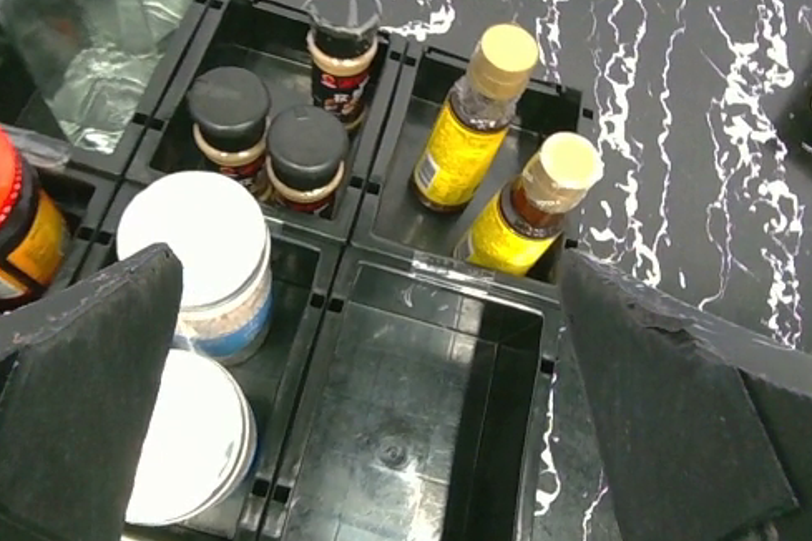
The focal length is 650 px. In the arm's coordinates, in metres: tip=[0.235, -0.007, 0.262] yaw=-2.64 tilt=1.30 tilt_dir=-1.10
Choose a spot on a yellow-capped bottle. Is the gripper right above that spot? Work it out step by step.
Yellow-capped bottle: pixel (477, 112)
Spot straight below the gripper: (330, 376)
Offset right in the picture ≈ 0.067 m
Offset up in the picture ≈ 0.129 m
Picture right, in the arm's axes = (cos(yaw), sin(yaw)) = (cos(-2.64), sin(-2.64)) = (-0.877, -0.481)
Picture up, in the arm's axes = (-sin(yaw), cos(yaw)) = (0.481, -0.877)
Move = offset right × picture right + offset up × picture up = 0.067 × (-0.877, -0.481) + 0.129 × (0.481, -0.877) = (0.003, -0.145) m
New position = tip + move = (0.235, -0.007) + (0.003, -0.145) = (0.238, -0.152) m
Length of the move = √(0.003² + (-0.145)²) = 0.145 m
Lined up (within 0.02 m)? 0.145 ≥ 0.02, so no
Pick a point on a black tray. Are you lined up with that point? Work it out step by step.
Black tray: pixel (256, 34)
Spot straight below the gripper: (330, 376)
Offset right in the picture ≈ -0.060 m
Offset up in the picture ≈ 0.238 m
Picture right, in the arm's axes = (cos(yaw), sin(yaw)) = (cos(-2.64), sin(-2.64)) = (-0.877, -0.481)
Picture up, in the arm's axes = (-sin(yaw), cos(yaw)) = (0.481, -0.877)
Move = offset right × picture right + offset up × picture up = -0.060 × (-0.877, -0.481) + 0.238 × (0.481, -0.877) = (0.167, -0.180) m
New position = tip + move = (0.235, -0.007) + (0.167, -0.180) = (0.402, -0.187) m
Length of the move = √(0.167² + (-0.180)²) = 0.246 m
Lined up (within 0.02 m)? 0.246 ≥ 0.02, so no
